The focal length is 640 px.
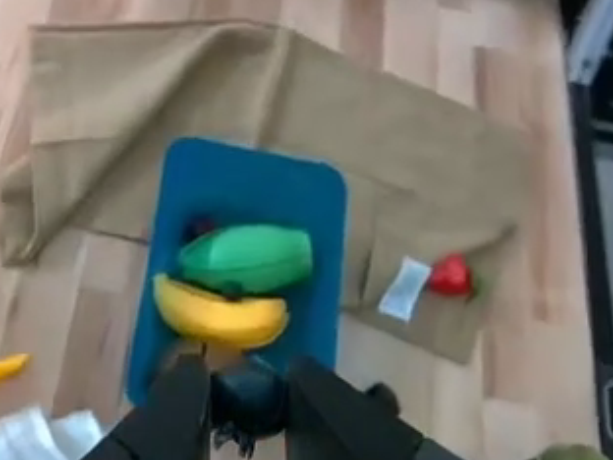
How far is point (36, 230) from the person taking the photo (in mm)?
422

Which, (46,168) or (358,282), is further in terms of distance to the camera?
(358,282)

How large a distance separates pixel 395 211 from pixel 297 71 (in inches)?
5.82

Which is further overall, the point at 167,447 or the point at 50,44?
the point at 50,44

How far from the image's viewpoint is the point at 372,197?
20.95 inches

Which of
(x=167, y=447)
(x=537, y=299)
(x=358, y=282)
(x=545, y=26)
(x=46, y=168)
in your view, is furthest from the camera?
(x=545, y=26)

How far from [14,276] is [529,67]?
1.658 feet

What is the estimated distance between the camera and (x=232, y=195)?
47.4cm

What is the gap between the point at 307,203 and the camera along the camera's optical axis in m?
0.467

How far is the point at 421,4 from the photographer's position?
2.129ft

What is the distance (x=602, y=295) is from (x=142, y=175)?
1.266 feet

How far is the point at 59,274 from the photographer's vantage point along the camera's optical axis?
0.430 meters

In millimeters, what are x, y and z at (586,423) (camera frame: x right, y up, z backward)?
(208, -147, -510)

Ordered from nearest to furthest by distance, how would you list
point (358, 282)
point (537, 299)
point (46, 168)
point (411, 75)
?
point (46, 168) → point (358, 282) → point (537, 299) → point (411, 75)

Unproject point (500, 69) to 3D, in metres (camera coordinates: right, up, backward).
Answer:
(0.175, 0.147, -0.642)

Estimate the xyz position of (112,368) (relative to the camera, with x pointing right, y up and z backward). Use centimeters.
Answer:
(-13.2, -9.4, -41.5)

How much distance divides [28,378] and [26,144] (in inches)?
7.09

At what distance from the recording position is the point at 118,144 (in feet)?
1.553

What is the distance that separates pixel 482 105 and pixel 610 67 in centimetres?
24.9

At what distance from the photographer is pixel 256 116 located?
20.70 inches

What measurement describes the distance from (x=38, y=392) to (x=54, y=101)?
229 millimetres

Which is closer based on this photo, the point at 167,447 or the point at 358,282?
the point at 167,447

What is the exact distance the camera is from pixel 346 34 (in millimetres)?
605
